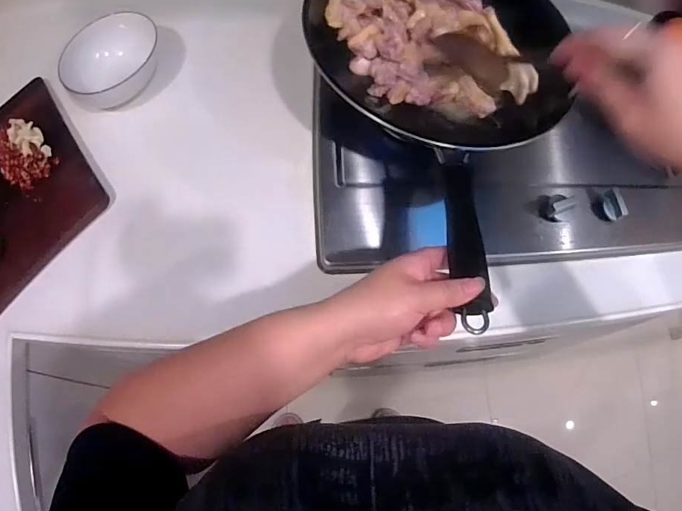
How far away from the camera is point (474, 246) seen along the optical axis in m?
0.36

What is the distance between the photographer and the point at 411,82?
517 mm

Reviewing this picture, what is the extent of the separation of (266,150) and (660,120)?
0.47 meters

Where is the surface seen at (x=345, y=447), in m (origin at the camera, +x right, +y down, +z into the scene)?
(-0.001, 0.118, 0.268)

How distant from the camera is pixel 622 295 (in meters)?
0.55

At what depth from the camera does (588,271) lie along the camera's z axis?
548 millimetres

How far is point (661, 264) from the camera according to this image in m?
0.56

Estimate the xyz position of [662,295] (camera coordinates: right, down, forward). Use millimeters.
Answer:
(462, 68, 553)

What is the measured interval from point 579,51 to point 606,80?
28 mm

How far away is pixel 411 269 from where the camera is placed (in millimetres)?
332

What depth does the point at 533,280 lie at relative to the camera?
54.0 cm

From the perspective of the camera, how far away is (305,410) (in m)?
1.27

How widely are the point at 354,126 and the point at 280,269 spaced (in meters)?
0.21

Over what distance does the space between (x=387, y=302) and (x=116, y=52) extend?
0.53 meters

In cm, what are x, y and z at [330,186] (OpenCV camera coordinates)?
(-1.4, -8.4, 56.1)

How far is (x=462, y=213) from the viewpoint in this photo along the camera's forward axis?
0.38 m
